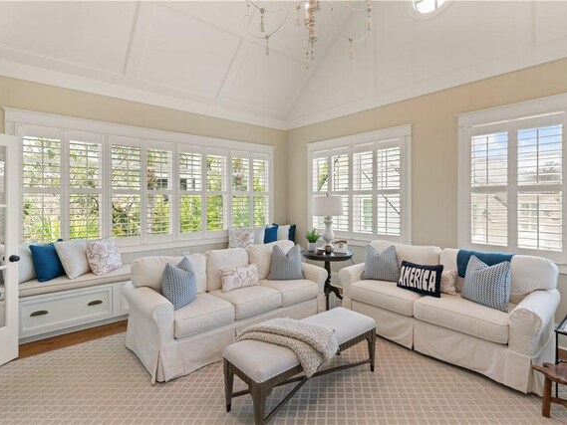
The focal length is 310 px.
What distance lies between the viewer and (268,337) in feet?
7.36

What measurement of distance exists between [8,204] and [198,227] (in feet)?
8.11

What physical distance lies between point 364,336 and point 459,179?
239 cm

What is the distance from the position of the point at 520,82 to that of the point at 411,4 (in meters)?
1.84

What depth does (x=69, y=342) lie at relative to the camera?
333cm

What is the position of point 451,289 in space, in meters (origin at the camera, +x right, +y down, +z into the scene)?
(1.71, 0.78, 3.10)

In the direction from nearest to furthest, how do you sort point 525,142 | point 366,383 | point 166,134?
point 366,383 < point 525,142 < point 166,134

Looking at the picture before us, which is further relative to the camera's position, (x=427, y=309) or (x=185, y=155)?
(x=185, y=155)

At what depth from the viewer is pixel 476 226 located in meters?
3.68

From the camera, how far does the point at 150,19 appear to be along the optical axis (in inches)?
150

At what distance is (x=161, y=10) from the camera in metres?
3.78

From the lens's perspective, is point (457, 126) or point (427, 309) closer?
point (427, 309)

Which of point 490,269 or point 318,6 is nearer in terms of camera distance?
point 318,6

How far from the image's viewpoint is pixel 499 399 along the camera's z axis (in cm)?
228

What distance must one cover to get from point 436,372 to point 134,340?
278cm

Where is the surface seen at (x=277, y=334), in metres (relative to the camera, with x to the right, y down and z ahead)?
(-0.04, 0.89, 2.26)

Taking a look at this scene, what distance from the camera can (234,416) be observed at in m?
2.17

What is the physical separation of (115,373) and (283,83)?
4.83 meters

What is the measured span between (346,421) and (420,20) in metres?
4.62

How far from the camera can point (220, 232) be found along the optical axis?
5.37 metres

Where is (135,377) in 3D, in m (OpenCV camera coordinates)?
(-1.25, 1.39, 2.66)

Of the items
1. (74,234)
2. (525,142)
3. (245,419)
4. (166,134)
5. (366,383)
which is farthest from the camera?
(166,134)

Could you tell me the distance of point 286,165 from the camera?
6282 mm
